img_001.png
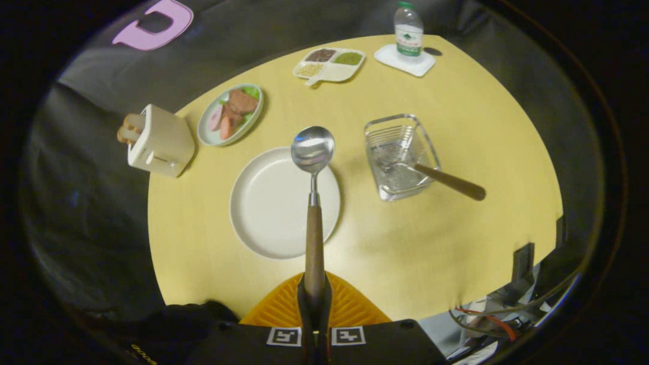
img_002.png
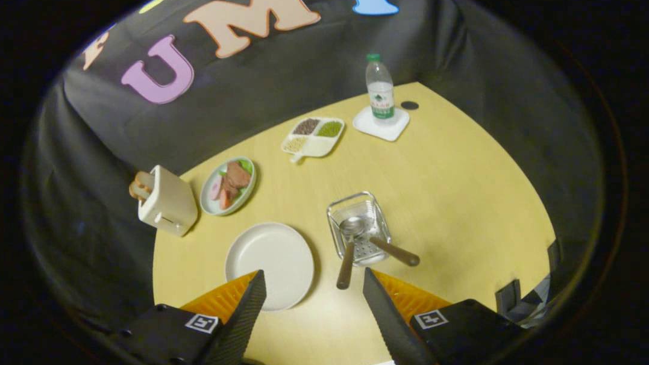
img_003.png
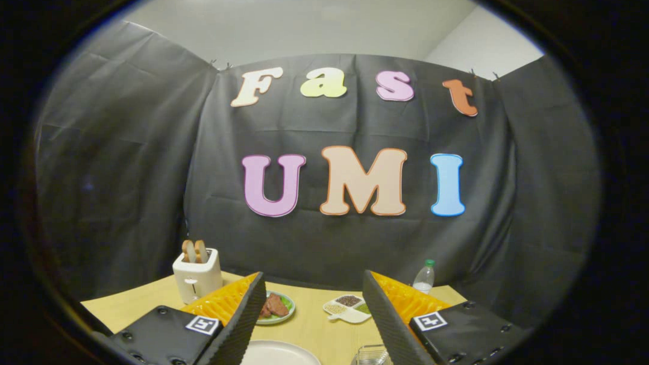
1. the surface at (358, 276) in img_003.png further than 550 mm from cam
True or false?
True.
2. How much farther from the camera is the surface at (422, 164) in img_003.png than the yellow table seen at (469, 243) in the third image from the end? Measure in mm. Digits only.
573
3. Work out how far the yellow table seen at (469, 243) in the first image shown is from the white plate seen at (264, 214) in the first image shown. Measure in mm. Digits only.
357
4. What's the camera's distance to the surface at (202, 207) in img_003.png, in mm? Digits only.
900
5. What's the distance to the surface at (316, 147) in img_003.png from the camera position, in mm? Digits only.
872
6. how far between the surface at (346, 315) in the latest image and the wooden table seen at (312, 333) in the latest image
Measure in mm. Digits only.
137
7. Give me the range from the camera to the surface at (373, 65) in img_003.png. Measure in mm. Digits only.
906
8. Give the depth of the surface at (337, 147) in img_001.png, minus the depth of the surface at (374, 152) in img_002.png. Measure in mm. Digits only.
-115
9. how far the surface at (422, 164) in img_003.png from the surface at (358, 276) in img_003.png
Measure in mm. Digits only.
643
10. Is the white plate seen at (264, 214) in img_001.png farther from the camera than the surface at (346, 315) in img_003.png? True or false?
False.
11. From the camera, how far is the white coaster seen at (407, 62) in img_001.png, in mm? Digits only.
368
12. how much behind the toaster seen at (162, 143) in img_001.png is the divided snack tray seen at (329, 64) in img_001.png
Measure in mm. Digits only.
71
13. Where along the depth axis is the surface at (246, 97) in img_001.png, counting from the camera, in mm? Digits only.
421
